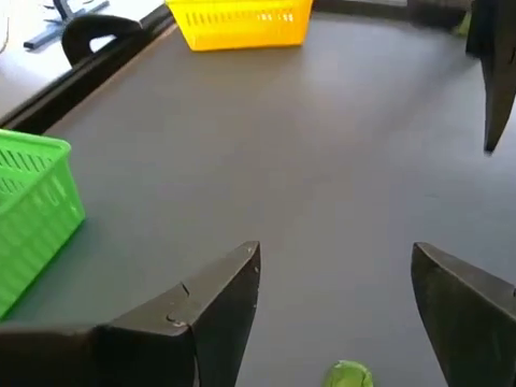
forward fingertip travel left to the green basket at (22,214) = 6.7 cm
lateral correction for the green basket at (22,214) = Left
